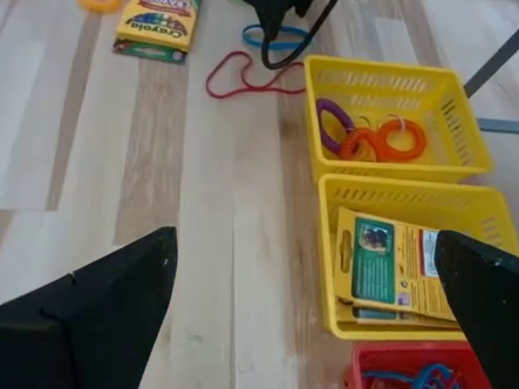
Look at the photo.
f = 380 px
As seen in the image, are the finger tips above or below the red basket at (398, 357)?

Above

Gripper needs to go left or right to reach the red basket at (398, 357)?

Right

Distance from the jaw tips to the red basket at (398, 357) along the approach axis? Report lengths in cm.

About 9.0 centimetres

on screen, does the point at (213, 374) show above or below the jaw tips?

Below

